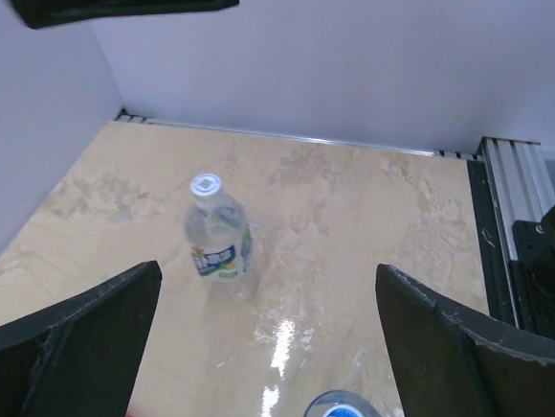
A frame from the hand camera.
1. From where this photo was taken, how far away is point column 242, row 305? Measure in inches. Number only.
19.5
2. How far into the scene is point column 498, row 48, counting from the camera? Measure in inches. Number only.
21.7
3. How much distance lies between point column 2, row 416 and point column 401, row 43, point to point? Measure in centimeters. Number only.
63.8
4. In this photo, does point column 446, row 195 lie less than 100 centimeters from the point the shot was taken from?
Yes
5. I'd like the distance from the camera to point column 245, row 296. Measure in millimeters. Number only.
504
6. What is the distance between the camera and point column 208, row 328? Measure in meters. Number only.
0.478
